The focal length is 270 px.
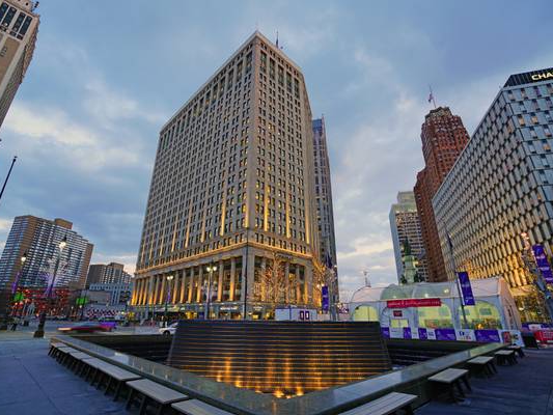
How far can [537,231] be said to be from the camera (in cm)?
5678

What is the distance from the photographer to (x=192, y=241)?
236ft

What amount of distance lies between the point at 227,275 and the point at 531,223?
215ft

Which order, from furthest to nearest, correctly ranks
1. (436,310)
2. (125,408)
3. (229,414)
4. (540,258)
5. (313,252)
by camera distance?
(313,252), (436,310), (540,258), (125,408), (229,414)

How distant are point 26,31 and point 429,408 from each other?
268ft

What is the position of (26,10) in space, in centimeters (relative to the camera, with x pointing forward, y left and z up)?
(5442, 5163, 4051)

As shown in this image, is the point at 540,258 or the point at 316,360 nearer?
the point at 316,360

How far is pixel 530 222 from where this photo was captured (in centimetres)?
5912

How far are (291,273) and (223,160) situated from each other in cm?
3363

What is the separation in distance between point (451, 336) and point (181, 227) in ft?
228

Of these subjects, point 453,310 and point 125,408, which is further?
point 453,310

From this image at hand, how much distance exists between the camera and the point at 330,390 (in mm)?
5367

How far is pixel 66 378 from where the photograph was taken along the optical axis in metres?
8.64

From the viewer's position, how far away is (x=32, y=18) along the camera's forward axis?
180 feet

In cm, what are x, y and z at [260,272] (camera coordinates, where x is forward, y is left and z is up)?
(5480, 331, -1299)

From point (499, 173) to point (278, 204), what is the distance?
54.7 metres

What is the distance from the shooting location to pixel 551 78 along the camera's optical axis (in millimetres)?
67024

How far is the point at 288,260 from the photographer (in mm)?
60856

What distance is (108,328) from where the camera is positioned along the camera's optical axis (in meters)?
33.5

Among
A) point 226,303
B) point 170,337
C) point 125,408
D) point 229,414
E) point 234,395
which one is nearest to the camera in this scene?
point 229,414

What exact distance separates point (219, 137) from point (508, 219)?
7460 centimetres

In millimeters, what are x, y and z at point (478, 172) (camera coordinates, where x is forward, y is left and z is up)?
(78555, -56339, 9780)

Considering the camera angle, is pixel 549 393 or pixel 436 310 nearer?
pixel 549 393
